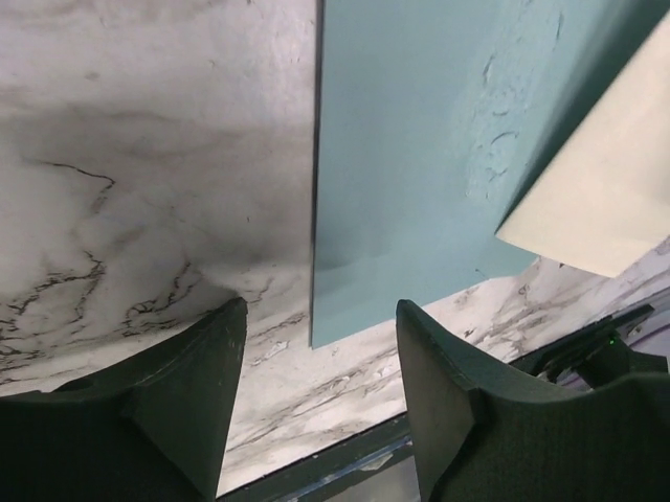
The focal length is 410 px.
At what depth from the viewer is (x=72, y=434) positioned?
0.052m

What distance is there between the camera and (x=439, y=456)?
0.280 ft

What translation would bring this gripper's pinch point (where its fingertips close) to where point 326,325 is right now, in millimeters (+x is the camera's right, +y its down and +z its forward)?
(1, 13, 40)

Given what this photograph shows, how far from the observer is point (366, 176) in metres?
0.137

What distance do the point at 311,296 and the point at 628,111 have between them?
0.459 feet

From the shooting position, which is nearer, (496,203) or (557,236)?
(496,203)

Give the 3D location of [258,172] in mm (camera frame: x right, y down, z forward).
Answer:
(-23, -24, 117)

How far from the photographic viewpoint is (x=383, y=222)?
15.7 centimetres

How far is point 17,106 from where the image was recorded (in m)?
0.081

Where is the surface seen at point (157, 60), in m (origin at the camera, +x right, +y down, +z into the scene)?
(-0.039, -0.042, 0.086)

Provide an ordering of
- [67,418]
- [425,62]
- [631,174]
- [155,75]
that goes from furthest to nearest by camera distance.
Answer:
1. [631,174]
2. [425,62]
3. [155,75]
4. [67,418]

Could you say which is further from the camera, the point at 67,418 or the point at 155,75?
the point at 155,75

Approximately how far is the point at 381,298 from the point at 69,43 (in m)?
0.151

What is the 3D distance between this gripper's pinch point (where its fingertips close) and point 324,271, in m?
0.018

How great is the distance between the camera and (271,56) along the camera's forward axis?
9.7 centimetres

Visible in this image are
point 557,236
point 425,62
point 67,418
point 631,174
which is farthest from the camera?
point 557,236

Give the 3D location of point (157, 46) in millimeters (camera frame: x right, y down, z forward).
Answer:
(-38, -44, 85)

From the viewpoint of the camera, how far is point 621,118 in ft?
0.504

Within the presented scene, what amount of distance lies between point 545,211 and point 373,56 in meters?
0.126

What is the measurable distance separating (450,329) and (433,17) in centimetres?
19.4

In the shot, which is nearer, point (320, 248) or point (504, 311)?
point (320, 248)

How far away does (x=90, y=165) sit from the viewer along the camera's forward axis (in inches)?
3.73

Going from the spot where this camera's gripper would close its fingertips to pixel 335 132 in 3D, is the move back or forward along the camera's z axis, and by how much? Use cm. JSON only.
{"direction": "back", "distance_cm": 3.0}

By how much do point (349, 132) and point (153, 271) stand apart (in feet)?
0.237

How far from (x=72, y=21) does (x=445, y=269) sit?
0.172 meters

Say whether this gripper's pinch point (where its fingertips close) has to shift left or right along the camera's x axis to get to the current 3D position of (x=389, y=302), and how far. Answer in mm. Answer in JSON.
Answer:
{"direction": "right", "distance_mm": 32}

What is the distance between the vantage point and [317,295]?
6.70 inches
